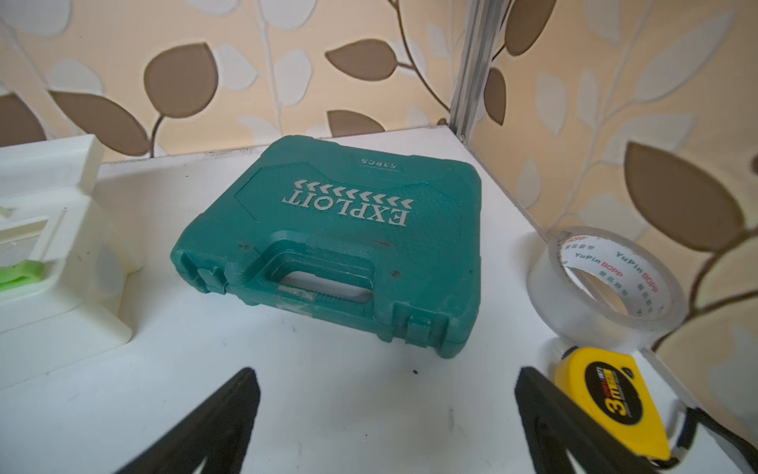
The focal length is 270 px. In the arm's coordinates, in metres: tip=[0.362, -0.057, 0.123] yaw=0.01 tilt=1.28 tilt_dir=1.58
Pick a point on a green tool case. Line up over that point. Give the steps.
Green tool case: pixel (361, 218)
Spot straight below the gripper: (380, 453)
Offset right in the image ~ -0.020 m
Offset up in the image ~ 0.146 m
Image right, in the arm's axes = (cos(yaw), sin(yaw)) = (cos(0.01), sin(0.01)) = (1.000, 0.010)
Image up, in the arm's axes = (-sin(yaw), cos(yaw)) = (-0.010, 1.000)
Move = offset right * image right + offset up * image up = -0.020 * (1.000, 0.010) + 0.146 * (-0.010, 1.000) = (-0.021, 0.146) m
Goal = tip + move = (0.362, -0.057) + (-0.021, 0.146) = (0.341, 0.089) m
Distance to move = sqrt((-0.021)**2 + 0.146**2) = 0.148 m
Lined up before moving (within 0.02 m)? 0.148 >= 0.02, so no
